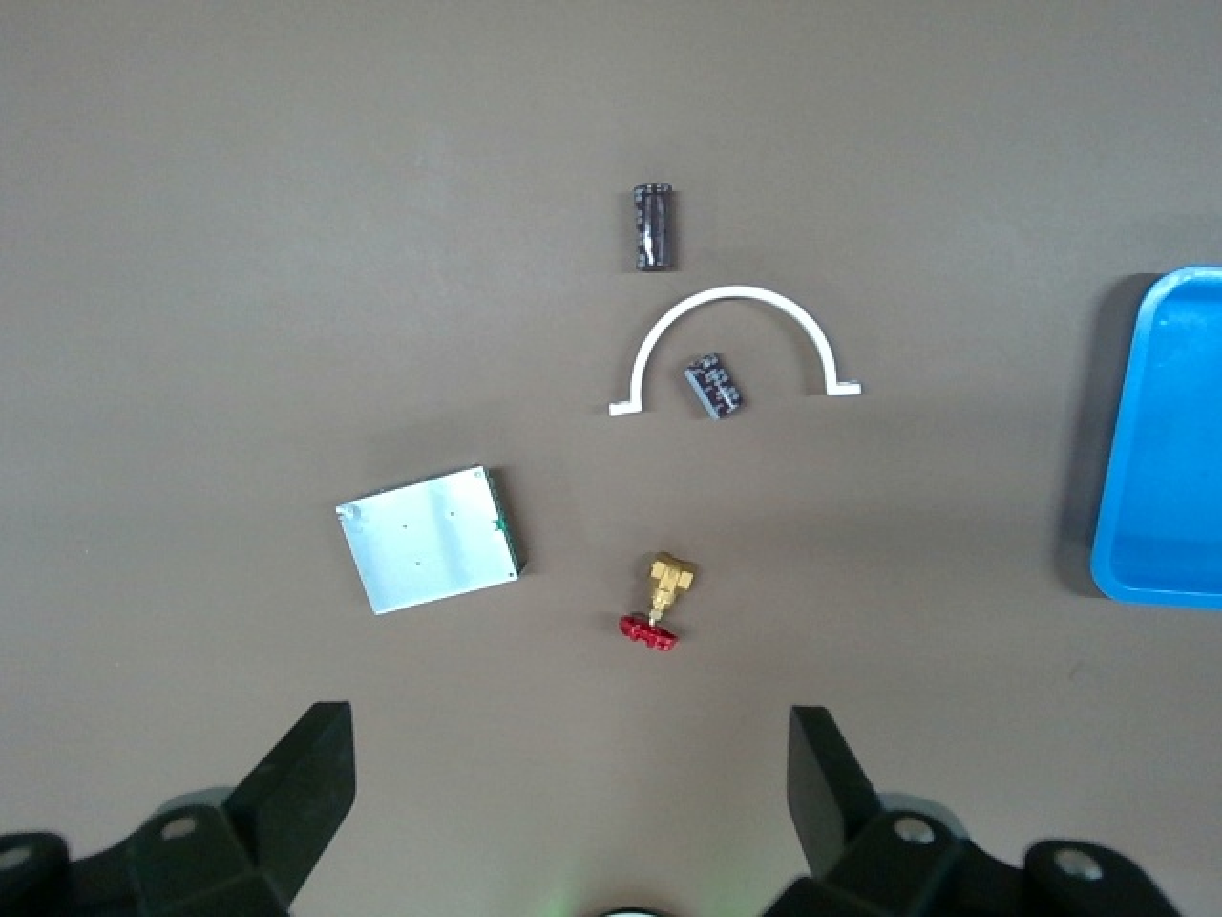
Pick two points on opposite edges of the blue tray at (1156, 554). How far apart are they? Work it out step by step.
Actual span ≈ 25.2 cm
Opposite edges: (1157, 283), (1157, 604)
Span in the image = 604 − 283 = 321 px
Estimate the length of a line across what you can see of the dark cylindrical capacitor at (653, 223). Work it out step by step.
Actual span ≈ 6.4 cm
Opposite edges: (653, 184), (655, 270)
Span in the image = √((655 − 653)² + (270 − 184)²) = 86 px
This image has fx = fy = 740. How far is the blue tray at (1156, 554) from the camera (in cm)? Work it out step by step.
Distance = focal length × actual span ÷ span in the image = 740 × 25.2 ÷ 321 = 58.1 cm
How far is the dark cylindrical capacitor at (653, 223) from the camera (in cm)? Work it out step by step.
Distance = focal length × actual span ÷ span in the image = 740 × 6.4 ÷ 86 = 55.1 cm
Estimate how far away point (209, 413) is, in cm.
63.4
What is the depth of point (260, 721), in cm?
68.7
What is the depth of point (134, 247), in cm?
61.1
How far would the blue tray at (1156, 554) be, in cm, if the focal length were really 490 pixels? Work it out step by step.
Distance = focal length × actual span ÷ span in the image = 490 × 25.2 ÷ 321 = 38.5 cm
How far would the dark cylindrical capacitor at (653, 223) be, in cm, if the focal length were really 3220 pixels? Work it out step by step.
Distance = focal length × actual span ÷ span in the image = 3220 × 6.4 ÷ 86 = 239.6 cm
